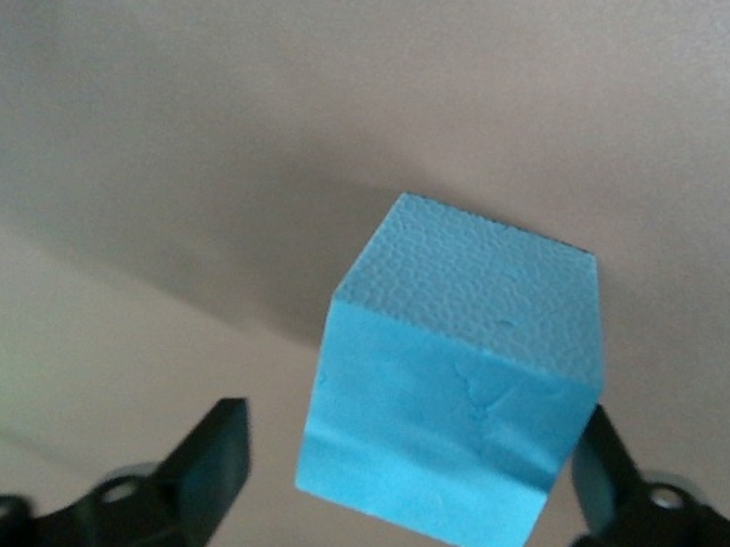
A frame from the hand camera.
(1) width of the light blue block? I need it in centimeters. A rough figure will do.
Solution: Something like 6cm.
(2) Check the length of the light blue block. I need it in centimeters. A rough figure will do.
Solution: Probably 8cm.
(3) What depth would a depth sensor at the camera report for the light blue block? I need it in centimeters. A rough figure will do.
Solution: Looks like 12cm.
